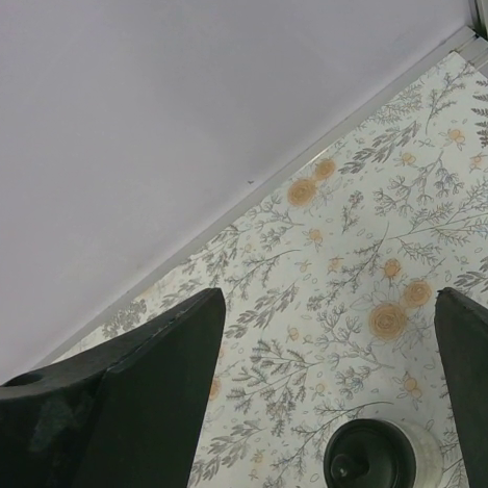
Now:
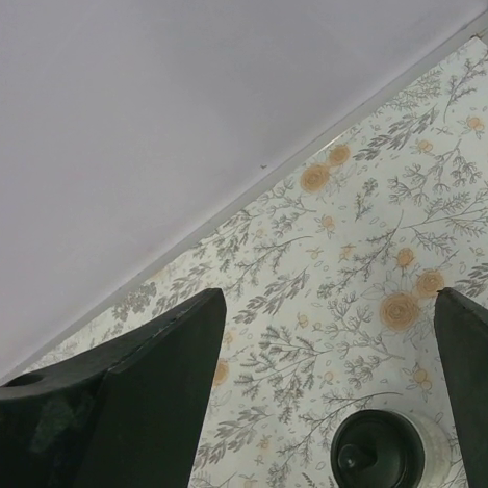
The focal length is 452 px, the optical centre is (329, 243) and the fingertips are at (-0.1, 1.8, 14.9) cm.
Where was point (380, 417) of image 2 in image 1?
[371, 426]
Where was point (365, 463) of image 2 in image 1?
[357, 472]
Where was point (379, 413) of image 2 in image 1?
[370, 422]
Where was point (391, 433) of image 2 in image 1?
[383, 441]
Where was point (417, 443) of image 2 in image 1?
[409, 451]
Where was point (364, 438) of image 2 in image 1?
[356, 447]
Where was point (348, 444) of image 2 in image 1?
[340, 454]
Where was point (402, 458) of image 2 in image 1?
[394, 466]
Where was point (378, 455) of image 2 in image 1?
[370, 464]
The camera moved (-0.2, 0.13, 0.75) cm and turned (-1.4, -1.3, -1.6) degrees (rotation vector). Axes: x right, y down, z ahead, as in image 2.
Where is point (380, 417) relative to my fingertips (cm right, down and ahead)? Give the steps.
Match in image 1: (371, 426)
Lens distortion: small
With the camera's turn undone = (371, 426) rotated by (1.4, 1.3, 1.6) degrees = (376, 415)
Disparity in x = 376 - 380 = -4 px, too small to triangulate
Depth by eye ≈ 30.9 cm
Right of the camera = (x - centre x) · depth / focal length = (380 - 329) · 30.9 / 452 = 3.5 cm
Down from the camera = (y - centre y) · depth / focal length = (417 - 243) · 30.9 / 452 = 11.9 cm
Offset = (right, down, depth) - fingertips = (3.5, 11.9, 30.9) - (-0.1, 1.8, 14.9) = (3.6, 10.1, 16.0) cm
Is that point where the fingertips would close? no
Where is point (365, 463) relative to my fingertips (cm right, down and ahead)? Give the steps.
Match in image 1: (357, 472)
Lens distortion: small
With the camera's turn undone = (357, 472) rotated by (1.4, 1.3, 1.6) degrees = (361, 459)
Disparity in x = 361 - 365 = -4 px, too small to triangulate
Depth by eye ≈ 29.8 cm
Right of the camera ≈ 2.4 cm
Down from the camera ≈ 14.7 cm
Offset = (right, down, depth) - fingertips = (2.4, 14.7, 29.8) - (-0.1, 1.8, 14.9) = (2.5, 12.9, 14.9) cm
Is that point where the fingertips would close? no
